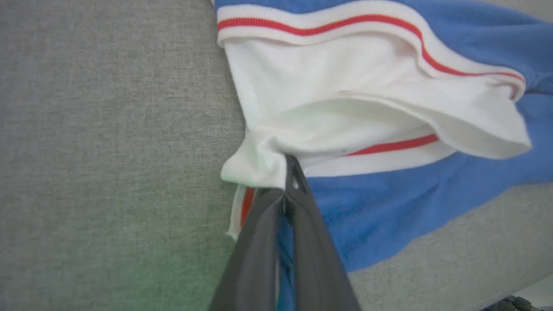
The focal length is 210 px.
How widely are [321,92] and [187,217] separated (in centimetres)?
8.5

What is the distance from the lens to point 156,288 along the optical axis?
86 mm

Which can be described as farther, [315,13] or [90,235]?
[315,13]

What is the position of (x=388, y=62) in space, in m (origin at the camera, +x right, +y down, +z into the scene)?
(0.060, -0.045, 0.110)

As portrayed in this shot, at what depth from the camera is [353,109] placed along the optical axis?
0.098 meters

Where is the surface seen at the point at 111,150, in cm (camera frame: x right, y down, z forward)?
(-7.1, 0.1, 8.9)

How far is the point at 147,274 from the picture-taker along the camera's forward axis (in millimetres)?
86

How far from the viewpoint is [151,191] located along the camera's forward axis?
0.296ft

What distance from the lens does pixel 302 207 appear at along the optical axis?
7.4 centimetres

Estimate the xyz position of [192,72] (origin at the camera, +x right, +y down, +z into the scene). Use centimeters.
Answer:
(-4.1, -3.7, 10.3)

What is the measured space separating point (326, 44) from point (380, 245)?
4.12 inches

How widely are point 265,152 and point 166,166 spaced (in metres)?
0.045

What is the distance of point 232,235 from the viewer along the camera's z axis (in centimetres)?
9.4

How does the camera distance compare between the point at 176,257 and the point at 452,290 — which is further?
the point at 452,290

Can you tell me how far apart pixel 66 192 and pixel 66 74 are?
54 mm

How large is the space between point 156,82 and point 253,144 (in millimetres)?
55

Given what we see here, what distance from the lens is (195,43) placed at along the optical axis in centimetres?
10.6

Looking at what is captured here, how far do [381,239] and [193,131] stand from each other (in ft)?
0.344

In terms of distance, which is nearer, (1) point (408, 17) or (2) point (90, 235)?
(2) point (90, 235)

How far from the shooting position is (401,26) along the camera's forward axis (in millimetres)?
104

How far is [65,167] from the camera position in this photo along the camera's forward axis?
0.085 meters
